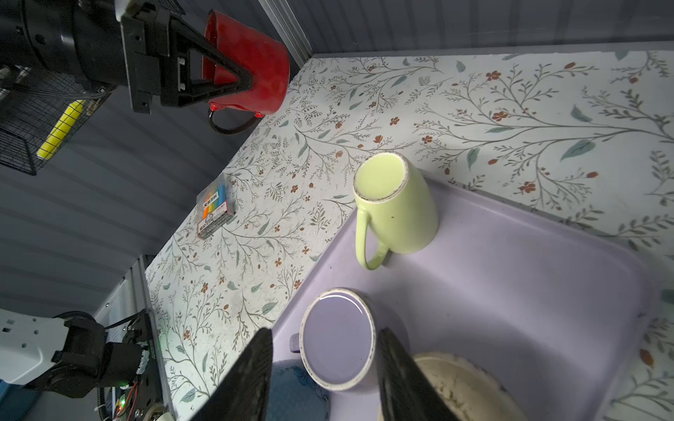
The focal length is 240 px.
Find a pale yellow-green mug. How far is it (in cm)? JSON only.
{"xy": [391, 193], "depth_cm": 21.8}
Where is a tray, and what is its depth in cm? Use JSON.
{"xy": [520, 293], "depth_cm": 21.9}
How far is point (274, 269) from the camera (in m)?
0.389
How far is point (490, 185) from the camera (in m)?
0.279
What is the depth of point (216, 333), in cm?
39.0
